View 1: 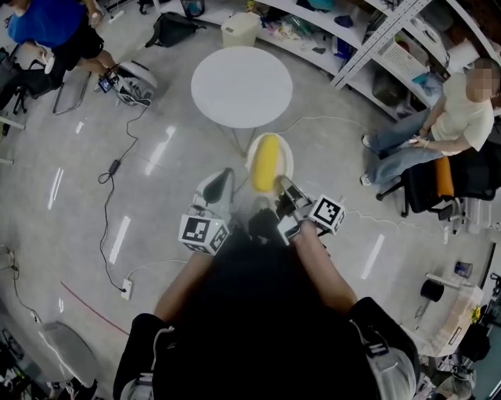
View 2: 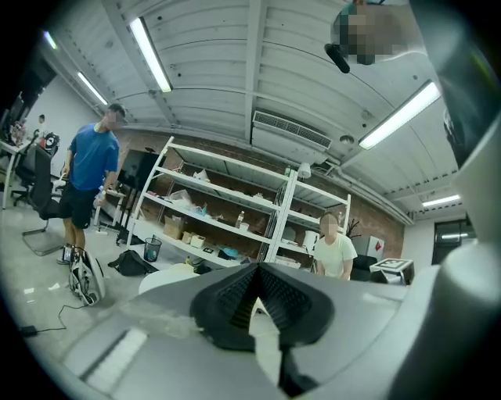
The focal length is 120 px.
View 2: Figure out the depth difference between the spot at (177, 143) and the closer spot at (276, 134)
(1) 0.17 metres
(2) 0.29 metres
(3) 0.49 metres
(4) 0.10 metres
(3)
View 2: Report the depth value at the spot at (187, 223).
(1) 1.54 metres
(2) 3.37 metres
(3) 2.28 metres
(1)
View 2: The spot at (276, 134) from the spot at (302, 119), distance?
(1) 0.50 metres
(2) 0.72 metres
(1)
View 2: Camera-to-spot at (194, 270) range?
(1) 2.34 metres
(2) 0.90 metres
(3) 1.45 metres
(3)
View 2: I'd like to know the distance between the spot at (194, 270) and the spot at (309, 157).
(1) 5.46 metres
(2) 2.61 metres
(2)
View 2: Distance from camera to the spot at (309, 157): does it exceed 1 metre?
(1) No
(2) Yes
(2)
